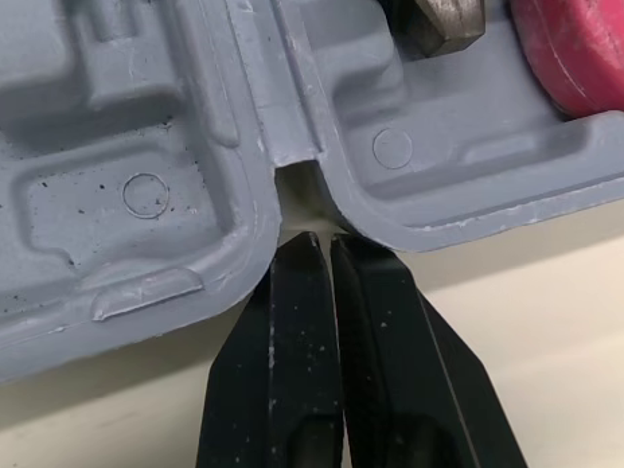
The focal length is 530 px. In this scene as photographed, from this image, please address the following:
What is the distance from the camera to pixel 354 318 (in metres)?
0.079

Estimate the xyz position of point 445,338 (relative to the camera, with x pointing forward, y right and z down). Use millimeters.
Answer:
(73, 18, 14)

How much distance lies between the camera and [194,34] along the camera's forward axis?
80 millimetres

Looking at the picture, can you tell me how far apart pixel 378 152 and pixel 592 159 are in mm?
39

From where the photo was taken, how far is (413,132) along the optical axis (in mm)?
101

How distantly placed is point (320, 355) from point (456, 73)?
0.066m

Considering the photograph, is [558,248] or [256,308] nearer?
[256,308]

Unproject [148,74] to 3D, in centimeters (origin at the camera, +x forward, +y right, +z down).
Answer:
(8.3, -2.7, -2.6)

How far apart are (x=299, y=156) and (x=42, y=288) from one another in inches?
1.86

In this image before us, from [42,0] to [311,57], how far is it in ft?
0.141

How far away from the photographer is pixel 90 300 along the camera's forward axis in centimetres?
7.2

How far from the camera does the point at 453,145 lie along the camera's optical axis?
0.103m

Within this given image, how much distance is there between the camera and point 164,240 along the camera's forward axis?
0.089 metres

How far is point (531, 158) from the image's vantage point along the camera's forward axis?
3.94 inches

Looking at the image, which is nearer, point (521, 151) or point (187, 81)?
point (187, 81)

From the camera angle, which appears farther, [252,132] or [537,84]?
[537,84]

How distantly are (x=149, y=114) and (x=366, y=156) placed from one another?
4.0cm

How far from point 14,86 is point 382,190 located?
6.3 cm

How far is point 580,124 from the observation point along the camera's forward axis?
10.1cm

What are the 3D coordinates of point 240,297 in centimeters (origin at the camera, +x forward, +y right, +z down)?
(7.5, -1.0, 0.9)

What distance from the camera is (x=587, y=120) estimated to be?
100mm
